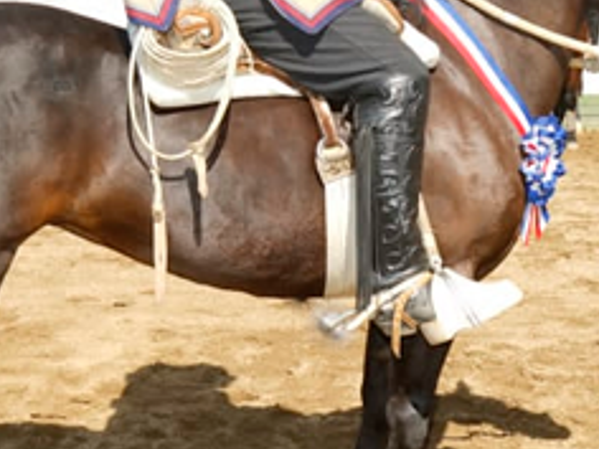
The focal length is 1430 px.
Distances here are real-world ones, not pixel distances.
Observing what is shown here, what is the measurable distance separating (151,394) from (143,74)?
2647 millimetres

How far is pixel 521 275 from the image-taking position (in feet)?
31.4

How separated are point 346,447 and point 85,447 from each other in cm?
114

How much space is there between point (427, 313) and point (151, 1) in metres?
1.40

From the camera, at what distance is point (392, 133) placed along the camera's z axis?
15.7 ft

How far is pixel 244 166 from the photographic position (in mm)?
4936

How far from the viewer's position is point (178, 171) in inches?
191

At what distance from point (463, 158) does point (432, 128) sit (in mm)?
150

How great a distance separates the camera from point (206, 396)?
23.1 ft

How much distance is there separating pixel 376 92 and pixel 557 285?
4.77 metres

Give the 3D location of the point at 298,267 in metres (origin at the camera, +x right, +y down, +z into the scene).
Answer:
(-0.01, 0.15, 5.04)

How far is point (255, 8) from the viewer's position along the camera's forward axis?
480 cm

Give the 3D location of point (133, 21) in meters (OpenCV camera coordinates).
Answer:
(-0.56, -0.68, 4.77)

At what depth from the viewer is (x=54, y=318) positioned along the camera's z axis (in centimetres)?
854

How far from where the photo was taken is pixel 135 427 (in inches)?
260

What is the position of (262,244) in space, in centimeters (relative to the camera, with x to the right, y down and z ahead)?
(-13, 7, 497)

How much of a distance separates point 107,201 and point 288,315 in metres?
3.74

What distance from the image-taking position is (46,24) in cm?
491
